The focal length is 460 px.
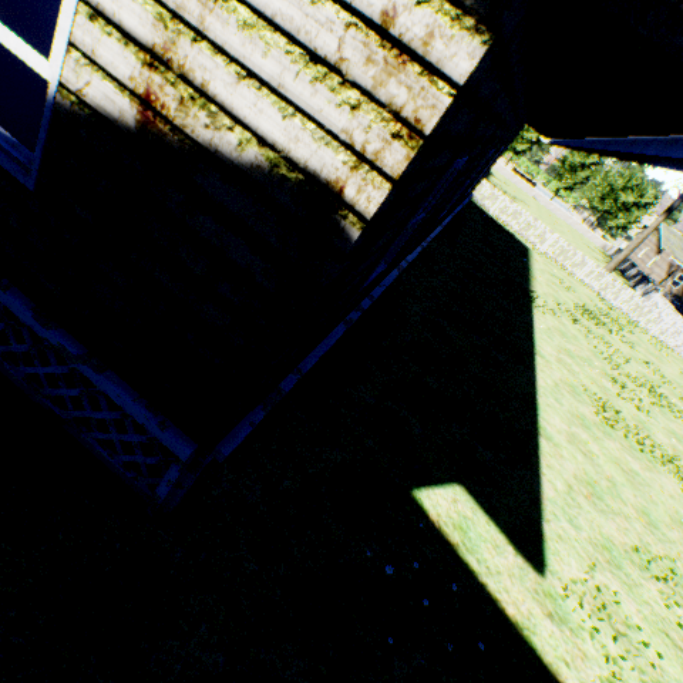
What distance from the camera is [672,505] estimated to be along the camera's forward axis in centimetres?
1044

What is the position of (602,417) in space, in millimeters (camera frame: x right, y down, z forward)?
(6752, 1920, 12010)

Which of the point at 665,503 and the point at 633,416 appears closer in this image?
the point at 665,503

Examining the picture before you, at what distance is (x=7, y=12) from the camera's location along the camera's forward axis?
24.1 feet

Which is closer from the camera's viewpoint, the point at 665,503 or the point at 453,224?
the point at 665,503

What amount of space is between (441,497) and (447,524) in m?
0.39

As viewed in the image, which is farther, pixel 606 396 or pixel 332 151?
pixel 606 396

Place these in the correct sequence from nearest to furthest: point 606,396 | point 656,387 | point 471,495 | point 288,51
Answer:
point 288,51
point 471,495
point 606,396
point 656,387

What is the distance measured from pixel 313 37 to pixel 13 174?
2417mm

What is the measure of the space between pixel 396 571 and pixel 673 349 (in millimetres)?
26934

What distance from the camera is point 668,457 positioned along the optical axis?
12412mm

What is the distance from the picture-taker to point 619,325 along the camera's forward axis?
74.6 feet

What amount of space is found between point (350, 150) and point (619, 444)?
11.8m

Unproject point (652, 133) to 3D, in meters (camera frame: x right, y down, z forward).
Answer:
(2.09, -1.41, 2.99)

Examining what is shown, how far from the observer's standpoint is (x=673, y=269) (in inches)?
1994

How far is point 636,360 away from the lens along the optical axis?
1905 centimetres

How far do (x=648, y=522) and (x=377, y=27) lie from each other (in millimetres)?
10508

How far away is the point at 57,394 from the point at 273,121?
3.21 meters

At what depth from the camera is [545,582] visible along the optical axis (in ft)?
20.8

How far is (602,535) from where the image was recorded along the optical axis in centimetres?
796

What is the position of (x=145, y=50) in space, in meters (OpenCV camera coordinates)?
(-1.09, -1.63, 2.43)

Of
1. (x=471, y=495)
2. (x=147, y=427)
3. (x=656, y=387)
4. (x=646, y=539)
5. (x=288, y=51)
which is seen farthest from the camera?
(x=656, y=387)

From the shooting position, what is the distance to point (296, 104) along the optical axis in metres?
2.26
